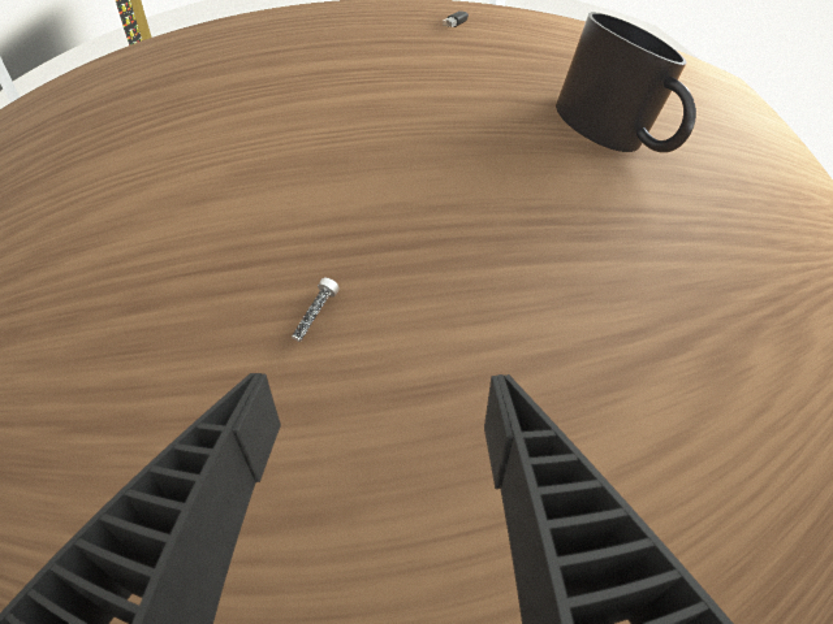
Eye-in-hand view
which direction should the robot hand go, and how much, to face the plug at pixel (456, 20) straight on
Answer in inches.
=> 2.2 inches to the right and 7.8 inches up
which direction should the robot hand go, and how much, to face the mug at pixel (624, 86) straight on
Answer in inches.
=> 6.2 inches to the right and 4.2 inches up
which direction should the robot hand go, and how much, to face the point at (331, 219) straight on
Answer in inches.
=> 1.4 inches to the left and 0.6 inches up
